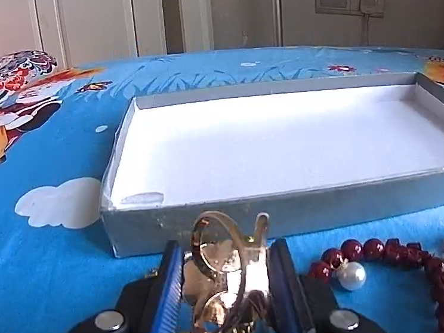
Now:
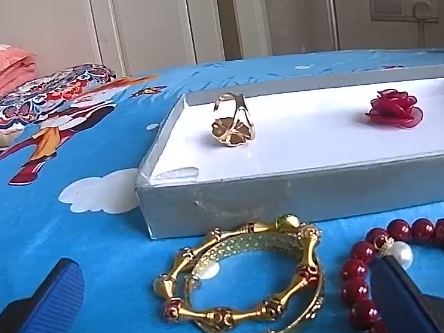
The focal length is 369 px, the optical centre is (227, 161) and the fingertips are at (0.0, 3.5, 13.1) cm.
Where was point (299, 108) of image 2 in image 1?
[251, 116]
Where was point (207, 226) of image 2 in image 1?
[167, 243]
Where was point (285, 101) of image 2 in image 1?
[236, 107]
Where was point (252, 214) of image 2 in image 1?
[212, 232]
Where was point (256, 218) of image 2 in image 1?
[216, 237]
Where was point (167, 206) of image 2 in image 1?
[132, 227]
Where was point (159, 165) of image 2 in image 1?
[118, 180]
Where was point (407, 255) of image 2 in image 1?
[360, 275]
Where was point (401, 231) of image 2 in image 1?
[354, 251]
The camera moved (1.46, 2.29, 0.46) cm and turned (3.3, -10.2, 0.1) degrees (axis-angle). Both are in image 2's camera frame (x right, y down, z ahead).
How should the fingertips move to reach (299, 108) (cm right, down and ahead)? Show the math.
Same point in image 1: (251, 116)
Lens distortion: small
With the camera's turn undone = (251, 116) rotated by (-3.3, 10.2, -0.1) degrees = (318, 136)
Shift in y = 136 − 108 = 28 px
Pixels from centre = 136 − 161 = -25 px
Depth = (focal length × move down − pixels from centre × move ahead) ÷ shift = (369 × 2.29 − (-25) × 0.46) ÷ 28 = (845.01 − (-11.5)) ÷ 28 = 856.51 ÷ 28 = 30.6 cm
Right of the camera ≈ 6.1 cm
Down from the camera ≈ -4.5 cm
From the fingertips = (right, down, depth) − fingertips = (6.1, -4.5, 30.6) − (0.0, 3.5, 13.1) = (6.1, -8.0, 17.5) cm
Between the fingers? no
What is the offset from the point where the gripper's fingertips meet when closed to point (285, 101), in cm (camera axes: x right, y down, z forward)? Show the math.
Same point in image 1: (236, 107)
Lens distortion: small
With the camera's turn undone = (236, 107) rotated by (-3.3, 10.2, -0.1) degrees = (302, 128)
Shift in y = 128 − 101 = 27 px
Pixels from centre = 128 − 161 = -33 px
Depth = (focal length × move down − pixels from centre × move ahead) ÷ shift = (369 × 2.29 − (-33) × 0.46) ÷ 27 = (845.01 − (-15.18)) ÷ 27 = 860.19 ÷ 27 = 31.9 cm
Right of the camera = (x − centre x) × depth ÷ focal length = (285 − 227) × 31.9 ÷ 369 = 5.0 cm
Down from the camera = (y − centre y) × depth ÷ focal length = (101 − 161) × 31.9 ÷ 369 = -5.2 cm
From the fingertips = (right, down, depth) − fingertips = (5.0, -5.2, 31.9) − (0.0, 3.5, 13.1) = (5.0, -8.7, 18.8) cm
Between the fingers? no
